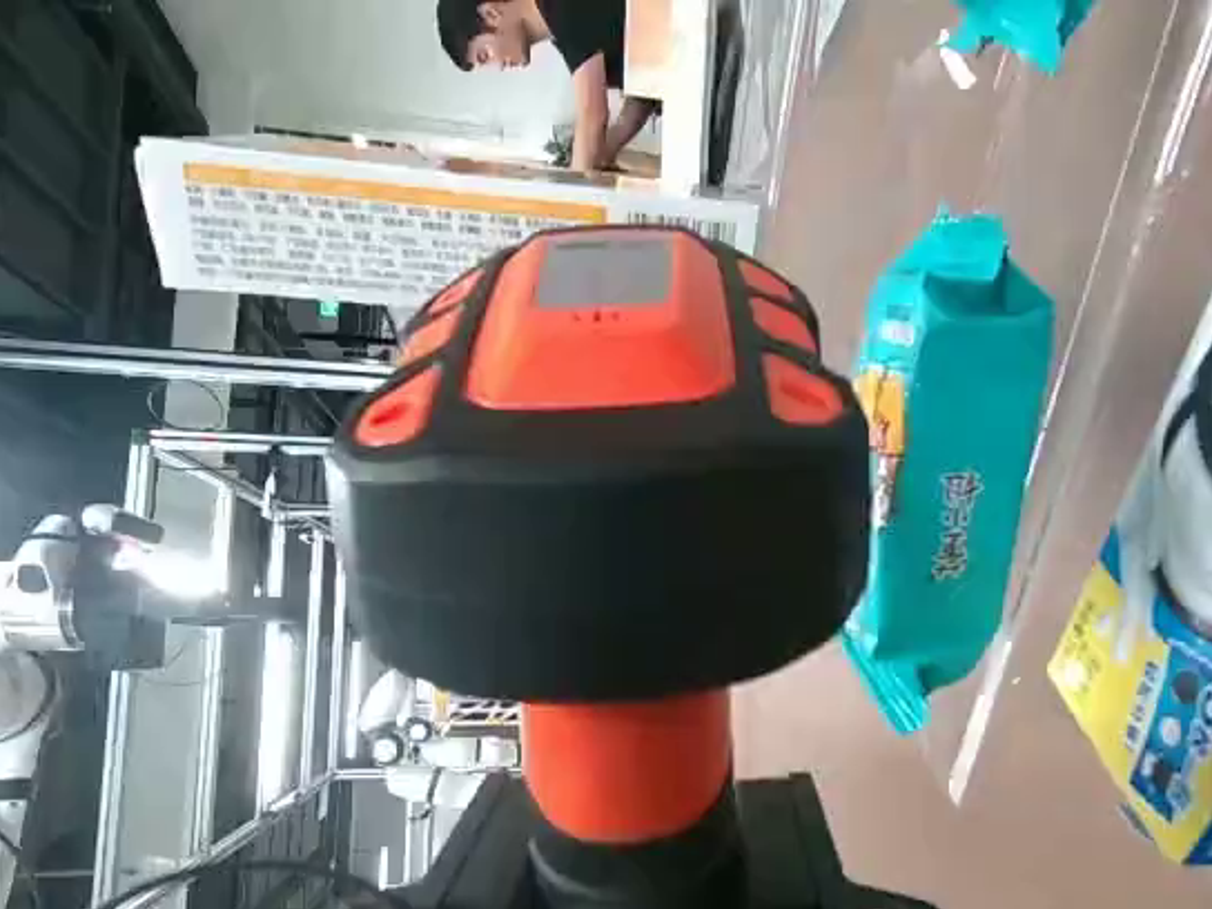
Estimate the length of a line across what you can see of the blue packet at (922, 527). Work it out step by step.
True size ≈ 12.2 cm
Edge pixels: (888, 718), (980, 214)
Apparent size = √((980 - 888)² + (718 - 214)²) = 512 px
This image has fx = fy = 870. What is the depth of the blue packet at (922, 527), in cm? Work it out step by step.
Distance from the camera = focal length × true size / apparent size = 870 × 12.2 / 512 = 20.7 cm
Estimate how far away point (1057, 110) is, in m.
0.36
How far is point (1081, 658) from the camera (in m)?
0.20
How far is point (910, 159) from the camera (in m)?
0.52
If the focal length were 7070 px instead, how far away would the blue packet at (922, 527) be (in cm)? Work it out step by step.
Distance from the camera = focal length × true size / apparent size = 7070 × 12.2 / 512 = 168.5 cm
